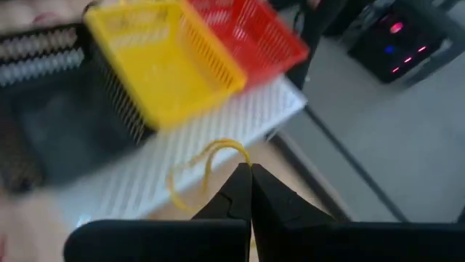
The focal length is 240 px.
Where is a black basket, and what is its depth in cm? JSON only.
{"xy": [71, 122], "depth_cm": 24.3}
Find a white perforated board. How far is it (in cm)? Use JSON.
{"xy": [121, 192], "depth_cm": 22.6}
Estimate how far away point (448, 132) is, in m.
2.02
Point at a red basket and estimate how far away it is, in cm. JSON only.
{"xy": [267, 49], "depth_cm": 36.0}
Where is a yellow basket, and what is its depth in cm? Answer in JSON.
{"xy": [179, 73], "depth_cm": 31.0}
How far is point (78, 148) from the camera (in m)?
0.23
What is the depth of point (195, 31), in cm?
28.6
